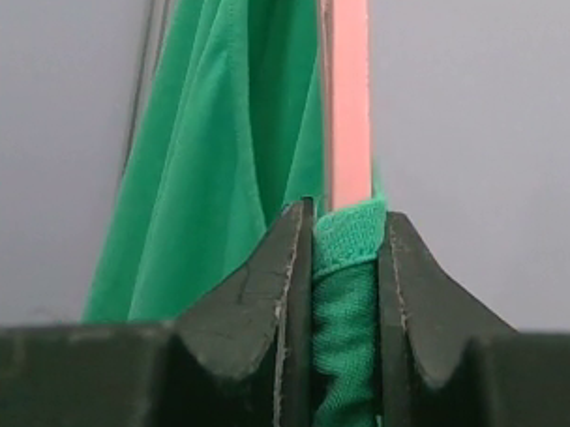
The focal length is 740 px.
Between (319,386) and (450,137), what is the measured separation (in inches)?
28.47

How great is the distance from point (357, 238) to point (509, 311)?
2.308ft

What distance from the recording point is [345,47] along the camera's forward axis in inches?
5.66

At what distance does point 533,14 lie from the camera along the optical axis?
0.73 m

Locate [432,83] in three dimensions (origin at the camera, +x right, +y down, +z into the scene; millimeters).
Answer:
(168, -148, 814)

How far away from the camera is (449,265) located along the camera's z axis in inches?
32.27

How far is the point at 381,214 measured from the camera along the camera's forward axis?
0.13m

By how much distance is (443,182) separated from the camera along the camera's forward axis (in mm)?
814

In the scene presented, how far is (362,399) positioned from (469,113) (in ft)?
2.34

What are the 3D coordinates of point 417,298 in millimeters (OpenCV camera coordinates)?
(17, 11, 95)

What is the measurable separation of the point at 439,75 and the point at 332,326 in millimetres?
731

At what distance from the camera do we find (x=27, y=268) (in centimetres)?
107.3

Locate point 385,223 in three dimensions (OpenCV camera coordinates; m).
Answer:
(0.019, 0.002, 0.135)

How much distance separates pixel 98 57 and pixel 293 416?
1.04 m

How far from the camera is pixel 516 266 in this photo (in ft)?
2.53

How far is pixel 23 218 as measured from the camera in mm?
1050

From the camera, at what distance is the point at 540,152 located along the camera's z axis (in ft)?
2.43
